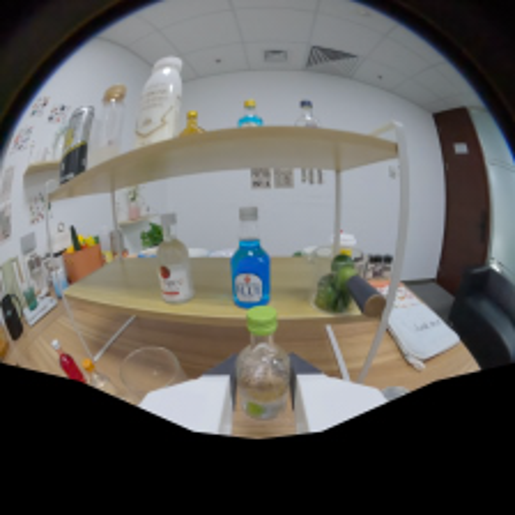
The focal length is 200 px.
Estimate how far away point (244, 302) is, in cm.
19.7
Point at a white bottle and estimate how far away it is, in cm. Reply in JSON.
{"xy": [159, 104], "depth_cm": 14.1}
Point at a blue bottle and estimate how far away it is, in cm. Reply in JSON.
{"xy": [249, 263], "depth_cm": 18.5}
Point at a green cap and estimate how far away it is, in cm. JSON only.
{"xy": [260, 320], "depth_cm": 9.8}
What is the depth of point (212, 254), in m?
0.653
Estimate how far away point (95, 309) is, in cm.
44.2
